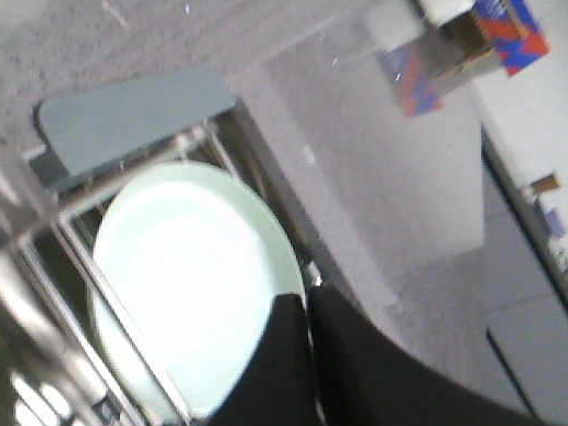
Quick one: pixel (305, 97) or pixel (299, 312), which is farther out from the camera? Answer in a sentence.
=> Pixel (305, 97) is the farther one.
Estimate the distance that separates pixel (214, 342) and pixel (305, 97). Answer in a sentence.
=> I get 30.2 centimetres.
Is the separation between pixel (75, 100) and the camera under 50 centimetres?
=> Yes.
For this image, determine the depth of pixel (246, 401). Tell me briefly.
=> 7.6 centimetres.
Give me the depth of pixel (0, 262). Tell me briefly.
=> Looks like 22.6 centimetres.
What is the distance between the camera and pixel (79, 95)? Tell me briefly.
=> Looks like 28.0 centimetres.
